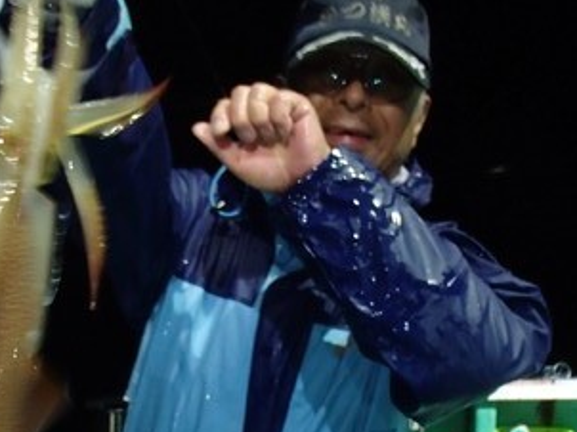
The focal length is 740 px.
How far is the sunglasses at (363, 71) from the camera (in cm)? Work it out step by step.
Edge pixels: (288, 72), (421, 88)
Physical size ~ 17.8 cm
Size in the image = sqrt((421 - 288)**2 + (88 - 72)**2) = 134 px
Depth = focal length * physical size / size in the image = 740 * 17.8 / 134 = 98.3 cm
